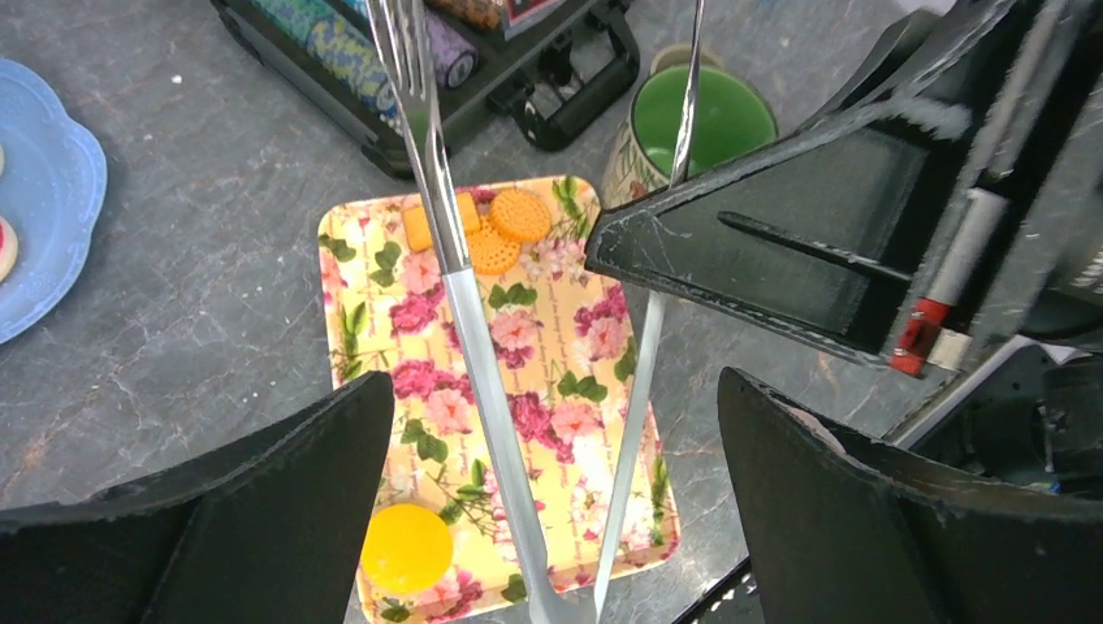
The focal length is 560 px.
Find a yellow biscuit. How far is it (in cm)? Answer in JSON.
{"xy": [518, 211], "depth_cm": 42.6}
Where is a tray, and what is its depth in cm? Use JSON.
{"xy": [557, 308], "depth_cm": 42.8}
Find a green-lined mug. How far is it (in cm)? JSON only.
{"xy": [732, 124], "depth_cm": 39.0}
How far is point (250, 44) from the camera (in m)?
0.438
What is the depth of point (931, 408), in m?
0.448
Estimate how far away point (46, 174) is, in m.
0.406
